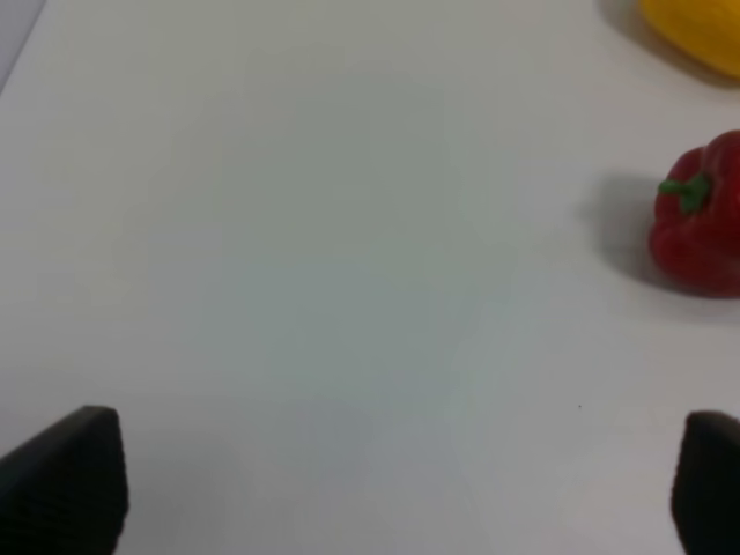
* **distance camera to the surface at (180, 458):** 31 cm
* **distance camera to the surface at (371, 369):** 34 cm
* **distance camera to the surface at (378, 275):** 37 cm
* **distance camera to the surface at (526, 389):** 35 cm
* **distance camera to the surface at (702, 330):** 37 cm
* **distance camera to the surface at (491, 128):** 42 cm
